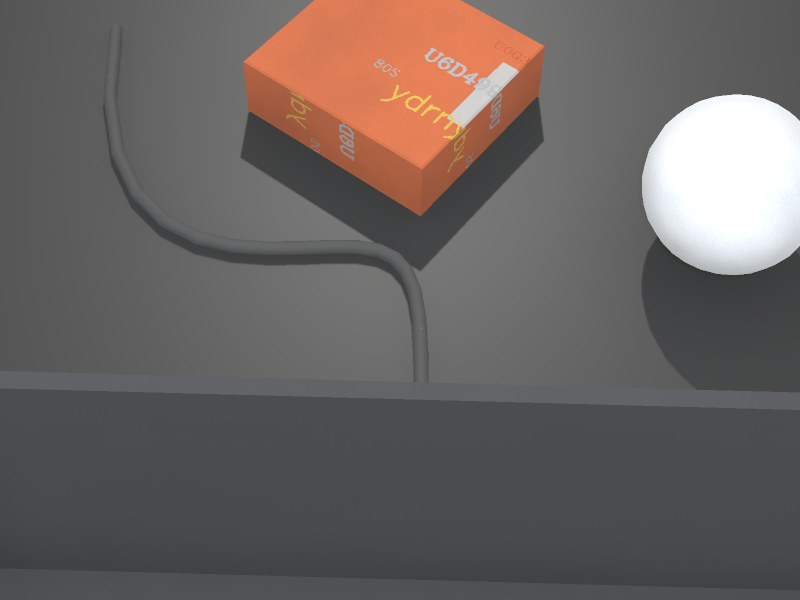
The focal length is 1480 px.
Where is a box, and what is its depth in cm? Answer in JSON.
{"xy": [395, 88], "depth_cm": 58.0}
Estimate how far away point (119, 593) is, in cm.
48.8
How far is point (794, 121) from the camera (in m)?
0.533
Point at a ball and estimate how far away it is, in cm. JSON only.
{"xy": [726, 184], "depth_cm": 51.8}
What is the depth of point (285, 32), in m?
0.596
